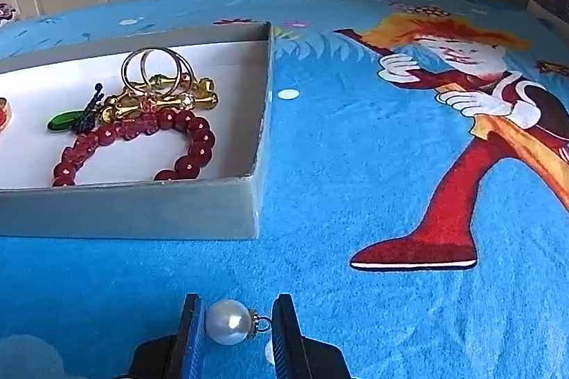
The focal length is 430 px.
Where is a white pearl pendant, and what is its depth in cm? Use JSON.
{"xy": [229, 321], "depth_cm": 12.4}
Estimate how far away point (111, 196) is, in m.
0.16
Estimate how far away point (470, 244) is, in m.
0.16
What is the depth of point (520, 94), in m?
0.24
